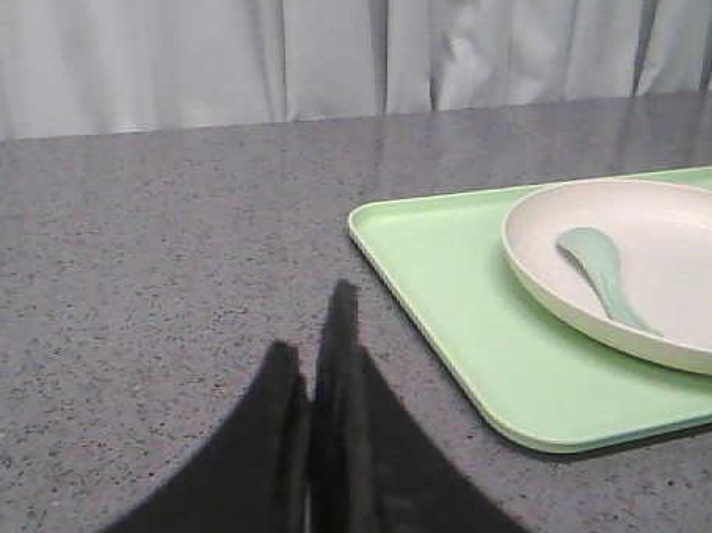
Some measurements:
- the spot at (57, 449) depth (metres): 0.359
- the spot at (684, 39) camera depth (metres): 0.903
- 3D dist the spot at (684, 39) to the spot at (137, 358) (metres): 0.763
- camera range to the spot at (443, 297) (metres): 0.488
- straight-line distance the spot at (443, 297) to the spot at (593, 475) (metres): 0.156
- closest between the spot at (5, 295) and the spot at (156, 427): spot at (156, 427)
- Euclidean the spot at (5, 295)–the spot at (156, 427) (metres): 0.164
- estimated depth of the spot at (137, 358) (metres): 0.421
